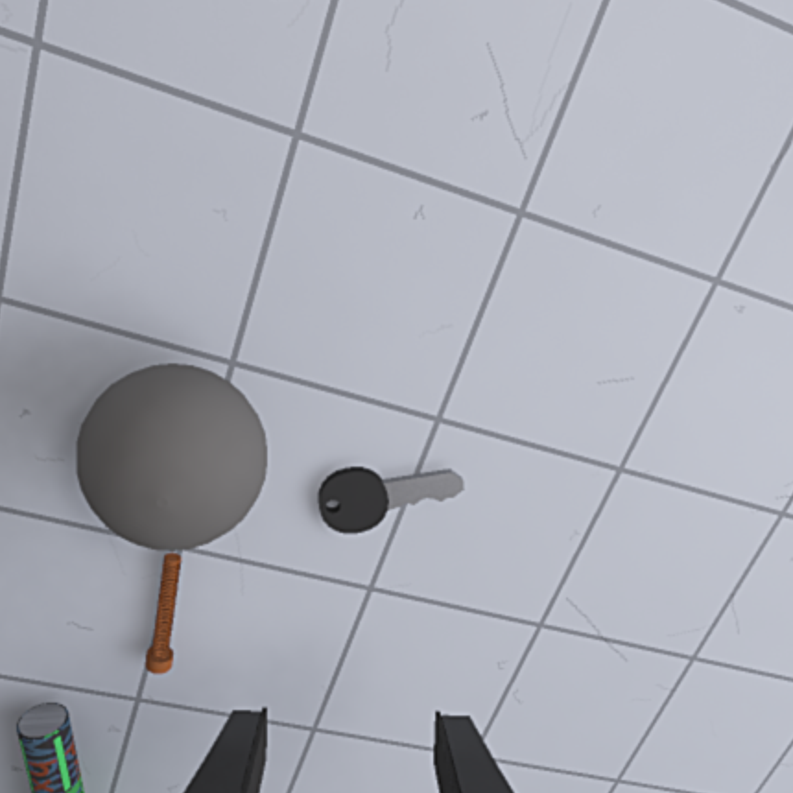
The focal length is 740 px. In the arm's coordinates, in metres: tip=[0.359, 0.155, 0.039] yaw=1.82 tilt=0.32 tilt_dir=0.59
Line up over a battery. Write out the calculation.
Battery: pixel (54, 779)
Spot straight below the gripper: (327, 551)
Error right in the image ~ -0.080 m
Error up in the image ~ -0.066 m
Image right, in the arm's axes = (cos(yaw), sin(yaw)) = (cos(1.82), sin(1.82)) = (-0.247, 0.969)
Image up, in the arm's axes = (-sin(yaw), cos(yaw)) = (-0.969, -0.247)
Move = error right * image right + error up * image up = -0.080 * (-0.247, 0.969) + (-0.066) * (-0.969, -0.247) = (0.084, -0.061) m
Goal = tip + move = (0.359, 0.155) + (0.084, -0.061) = (0.443, 0.094) m
Distance to move = sqrt(0.084**2 + (-0.061)**2) = 0.104 m
Lined up already (within 0.02 m)? 0.104 >= 0.02, so no
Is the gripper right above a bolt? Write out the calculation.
Bolt: pixel (165, 616)
Spot straight below the gripper: (327, 551)
Error right in the image ~ -0.045 m
Error up in the image ~ -0.016 m
Image right, in the arm's axes = (cos(yaw), sin(yaw)) = (cos(1.82), sin(1.82)) = (-0.247, 0.969)
Image up, in the arm's axes = (-sin(yaw), cos(yaw)) = (-0.969, -0.247)
Move = error right * image right + error up * image up = -0.045 * (-0.247, 0.969) + (-0.016) * (-0.969, -0.247) = (0.027, -0.040) m
Goal = tip + move = (0.359, 0.155) + (0.027, -0.040) = (0.386, 0.115) m
Distance to move = sqrt(0.027**2 + (-0.040)**2) = 0.048 m
Lined up (within 0.02 m)? 0.048 >= 0.02, so no
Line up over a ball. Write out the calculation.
Ball: pixel (172, 456)
Spot straight below the gripper: (327, 551)
Error right in the image ~ -0.035 m
Error up in the image ~ 0.050 m
Image right, in the arm's axes = (cos(yaw), sin(yaw)) = (cos(1.82), sin(1.82)) = (-0.247, 0.969)
Image up, in the arm's axes = (-sin(yaw), cos(yaw)) = (-0.969, -0.247)
Move = error right * image right + error up * image up = -0.035 * (-0.247, 0.969) + 0.050 * (-0.969, -0.247) = (-0.040, -0.046) m
Goal = tip + move = (0.359, 0.155) + (-0.040, -0.046) = (0.319, 0.109) m
Distance to move = sqrt((-0.040)**2 + (-0.046)**2) = 0.061 m
Lined up already (within 0.02 m)? 0.061 >= 0.02, so no
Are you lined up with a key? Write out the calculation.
Key: pixel (378, 495)
Spot straight below the gripper: (327, 551)
Error right in the image ~ 0.014 m
Error up in the image ~ 0.020 m
Image right, in the arm's axes = (cos(yaw), sin(yaw)) = (cos(1.82), sin(1.82)) = (-0.247, 0.969)
Image up, in the arm's axes = (-sin(yaw), cos(yaw)) = (-0.969, -0.247)
Move = error right * image right + error up * image up = 0.014 * (-0.247, 0.969) + 0.020 * (-0.969, -0.247) = (-0.023, 0.009) m
Goal = tip + move = (0.359, 0.155) + (-0.023, 0.009) = (0.336, 0.164) m
Distance to move = sqrt((-0.023)**2 + 0.009**2) = 0.025 m
Lined up (within 0.02 m)? 0.025 >= 0.02, so no
